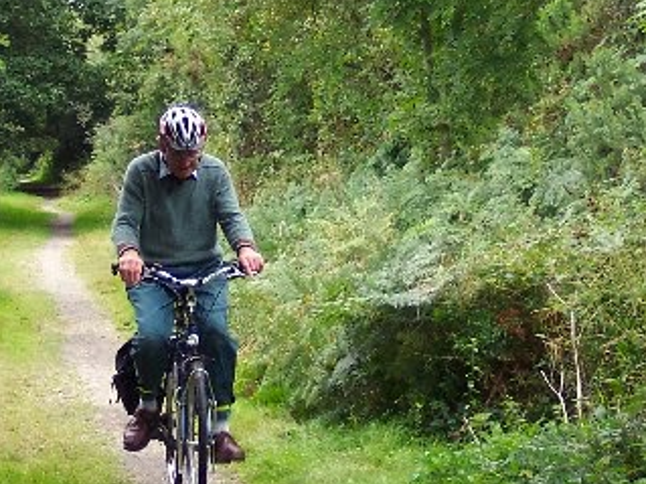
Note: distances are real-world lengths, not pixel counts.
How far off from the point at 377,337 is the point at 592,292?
2.24m

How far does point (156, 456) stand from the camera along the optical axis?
9017 mm

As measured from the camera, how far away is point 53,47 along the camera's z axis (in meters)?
37.9

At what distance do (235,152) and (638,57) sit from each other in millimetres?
12456

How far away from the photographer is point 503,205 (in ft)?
36.4

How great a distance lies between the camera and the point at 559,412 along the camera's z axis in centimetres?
787

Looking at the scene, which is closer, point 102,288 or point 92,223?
point 102,288

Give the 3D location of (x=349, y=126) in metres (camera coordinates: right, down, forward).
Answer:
(0.45, -1.96, 20.27)

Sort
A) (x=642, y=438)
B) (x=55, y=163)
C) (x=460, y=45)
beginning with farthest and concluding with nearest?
(x=55, y=163) > (x=460, y=45) > (x=642, y=438)

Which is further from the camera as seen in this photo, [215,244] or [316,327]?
[316,327]

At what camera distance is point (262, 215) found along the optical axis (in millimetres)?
17976

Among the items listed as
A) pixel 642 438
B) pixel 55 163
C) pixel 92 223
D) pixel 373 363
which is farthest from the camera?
pixel 55 163

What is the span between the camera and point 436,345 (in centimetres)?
925

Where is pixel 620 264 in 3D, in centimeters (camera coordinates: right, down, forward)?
(197, 15, 792)

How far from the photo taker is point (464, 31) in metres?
14.4

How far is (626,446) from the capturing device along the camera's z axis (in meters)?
6.54

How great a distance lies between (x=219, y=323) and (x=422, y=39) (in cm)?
872

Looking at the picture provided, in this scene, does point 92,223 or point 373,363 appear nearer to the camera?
point 373,363

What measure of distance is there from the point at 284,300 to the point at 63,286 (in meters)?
9.43

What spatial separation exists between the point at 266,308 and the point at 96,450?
321cm

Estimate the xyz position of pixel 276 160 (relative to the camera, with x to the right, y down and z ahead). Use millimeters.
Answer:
(-887, -1546, 22818)

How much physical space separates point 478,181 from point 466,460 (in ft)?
20.0

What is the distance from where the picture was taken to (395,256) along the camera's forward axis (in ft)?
36.0
